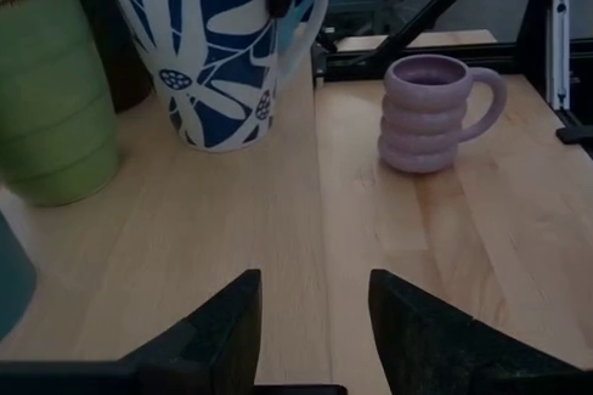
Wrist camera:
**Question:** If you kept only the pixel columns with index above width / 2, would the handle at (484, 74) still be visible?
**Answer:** Yes

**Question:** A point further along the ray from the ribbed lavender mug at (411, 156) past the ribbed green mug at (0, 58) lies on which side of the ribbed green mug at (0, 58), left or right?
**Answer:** Left

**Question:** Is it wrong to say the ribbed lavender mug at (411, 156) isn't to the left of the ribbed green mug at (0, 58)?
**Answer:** No

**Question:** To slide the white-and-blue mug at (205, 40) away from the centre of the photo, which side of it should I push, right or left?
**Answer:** Right

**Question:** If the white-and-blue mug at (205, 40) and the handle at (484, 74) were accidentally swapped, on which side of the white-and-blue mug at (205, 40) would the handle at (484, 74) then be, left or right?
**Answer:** Left

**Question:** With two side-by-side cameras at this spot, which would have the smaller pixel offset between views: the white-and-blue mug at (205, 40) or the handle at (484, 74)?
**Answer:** The handle

